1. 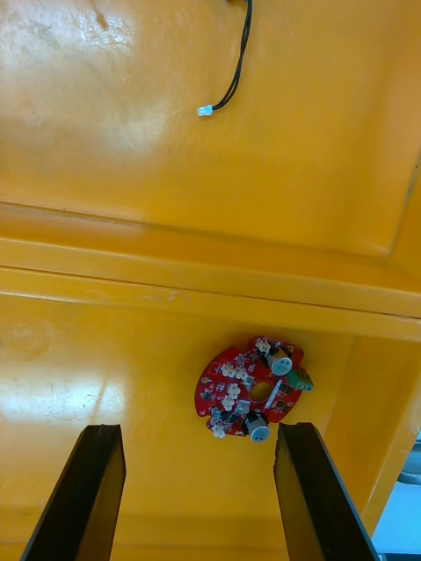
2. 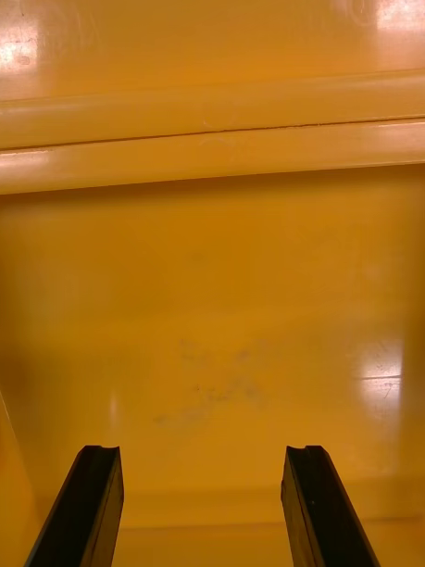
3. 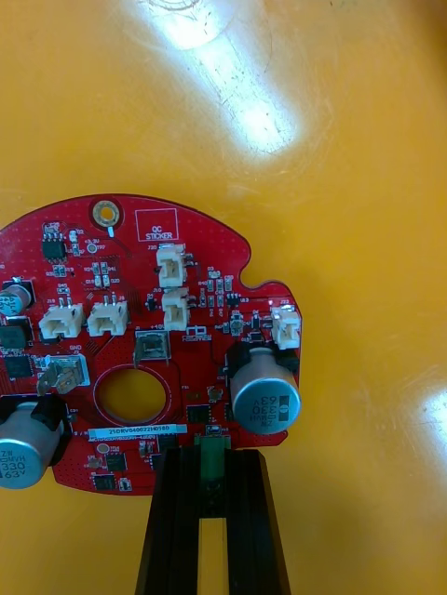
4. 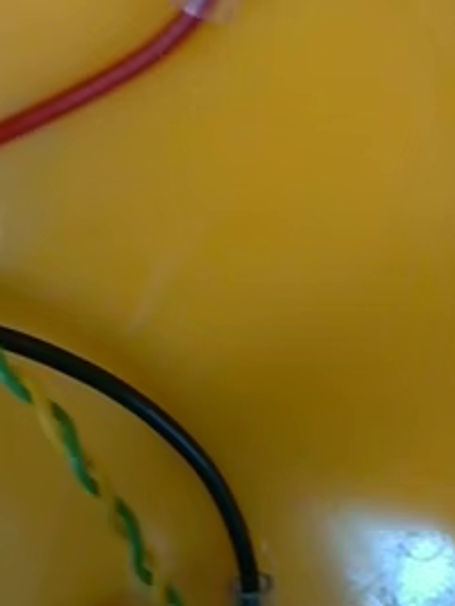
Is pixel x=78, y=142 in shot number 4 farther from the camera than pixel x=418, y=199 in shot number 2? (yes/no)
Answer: no
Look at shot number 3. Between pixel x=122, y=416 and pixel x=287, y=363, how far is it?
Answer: roughly 4.9 centimetres
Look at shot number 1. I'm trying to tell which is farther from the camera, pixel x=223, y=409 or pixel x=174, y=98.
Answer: pixel x=223, y=409
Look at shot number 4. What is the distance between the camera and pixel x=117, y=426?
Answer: roughly 9.1 centimetres
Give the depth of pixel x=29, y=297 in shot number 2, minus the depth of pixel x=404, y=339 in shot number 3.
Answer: 11.0 centimetres
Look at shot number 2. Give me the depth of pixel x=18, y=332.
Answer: roughly 22.4 centimetres
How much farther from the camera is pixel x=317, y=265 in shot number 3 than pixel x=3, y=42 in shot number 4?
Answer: 2.6 centimetres
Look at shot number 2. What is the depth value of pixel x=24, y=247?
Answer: roughly 20.5 centimetres
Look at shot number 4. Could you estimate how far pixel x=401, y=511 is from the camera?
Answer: roughly 9.4 centimetres
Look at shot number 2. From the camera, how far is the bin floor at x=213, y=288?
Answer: roughly 21.6 centimetres
